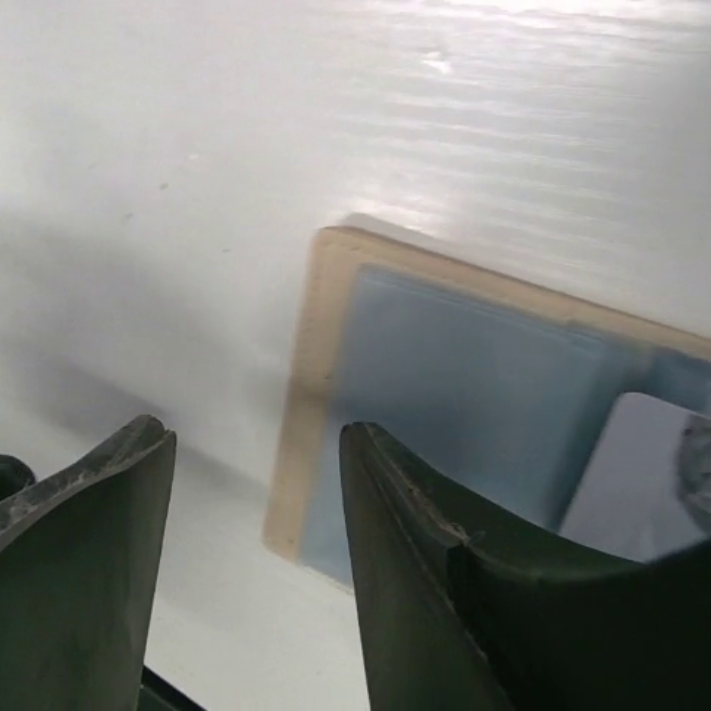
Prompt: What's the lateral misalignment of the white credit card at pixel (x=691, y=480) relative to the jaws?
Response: Should be 86 millimeters to the right.

